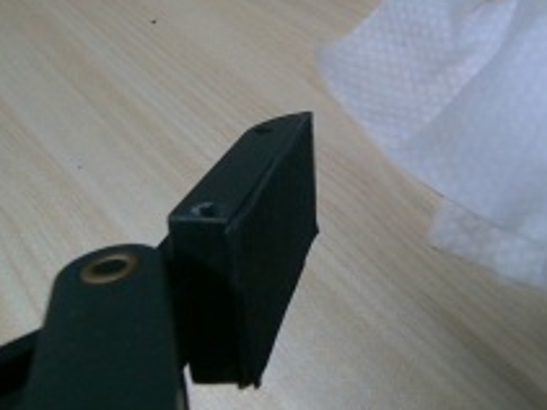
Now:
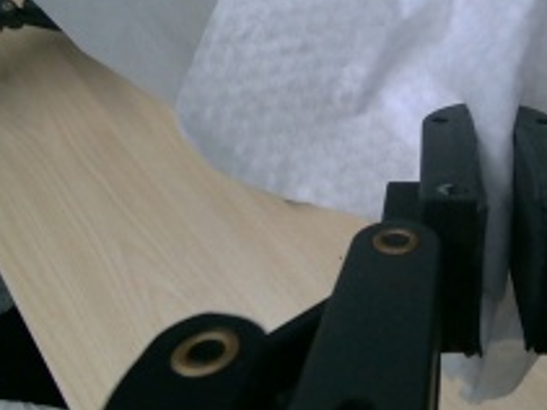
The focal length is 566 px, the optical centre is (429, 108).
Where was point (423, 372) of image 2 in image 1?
on the gripper
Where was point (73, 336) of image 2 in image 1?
out of view
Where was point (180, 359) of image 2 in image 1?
on the gripper
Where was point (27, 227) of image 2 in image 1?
out of view
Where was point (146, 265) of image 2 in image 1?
out of view
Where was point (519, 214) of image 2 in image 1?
on the gripper
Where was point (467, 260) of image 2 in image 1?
on the gripper
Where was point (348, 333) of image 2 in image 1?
on the gripper
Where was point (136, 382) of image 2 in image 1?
on the gripper
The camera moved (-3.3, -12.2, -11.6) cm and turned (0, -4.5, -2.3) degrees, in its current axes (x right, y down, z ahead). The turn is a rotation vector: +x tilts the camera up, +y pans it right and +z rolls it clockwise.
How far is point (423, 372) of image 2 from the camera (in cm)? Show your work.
In image 1: it moves with the camera, so can't triangulate
Estimated depth ≈ 4.9 cm
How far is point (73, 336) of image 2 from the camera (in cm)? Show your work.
In image 1: out of view, so can't triangulate
Estimated depth ≈ 33.2 cm
